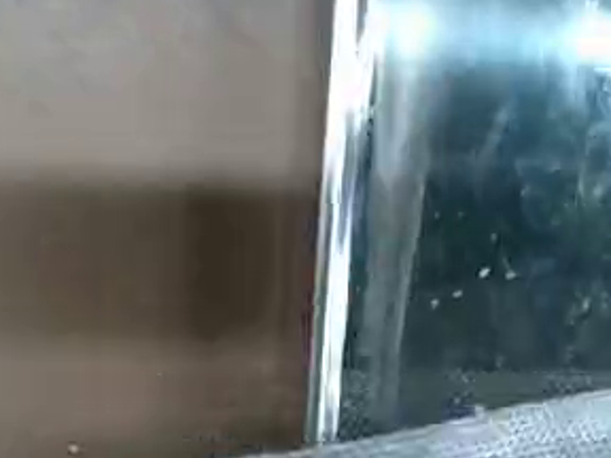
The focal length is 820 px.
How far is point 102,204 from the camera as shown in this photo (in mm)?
159

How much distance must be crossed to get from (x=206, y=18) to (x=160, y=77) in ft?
0.045

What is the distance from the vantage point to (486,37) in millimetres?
170

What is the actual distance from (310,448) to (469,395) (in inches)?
1.84

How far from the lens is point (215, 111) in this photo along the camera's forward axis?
161mm

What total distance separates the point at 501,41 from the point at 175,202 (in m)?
0.073

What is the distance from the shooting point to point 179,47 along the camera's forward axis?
6.25 inches

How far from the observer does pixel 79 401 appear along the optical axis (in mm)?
162

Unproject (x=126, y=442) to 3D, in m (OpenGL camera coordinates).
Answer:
(-0.036, -0.043, -0.165)

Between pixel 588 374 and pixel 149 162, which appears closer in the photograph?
pixel 149 162

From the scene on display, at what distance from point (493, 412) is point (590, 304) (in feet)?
0.126

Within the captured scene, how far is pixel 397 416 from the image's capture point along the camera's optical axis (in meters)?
0.175

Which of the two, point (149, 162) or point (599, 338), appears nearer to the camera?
point (149, 162)

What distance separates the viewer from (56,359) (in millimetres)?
161

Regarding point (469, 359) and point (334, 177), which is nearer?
point (334, 177)

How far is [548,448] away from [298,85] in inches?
3.62

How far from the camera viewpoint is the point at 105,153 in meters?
0.158

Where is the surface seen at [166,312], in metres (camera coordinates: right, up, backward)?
(-0.027, -0.017, -0.164)

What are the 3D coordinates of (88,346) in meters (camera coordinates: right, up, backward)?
(-0.042, -0.023, -0.162)

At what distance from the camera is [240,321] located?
167 mm
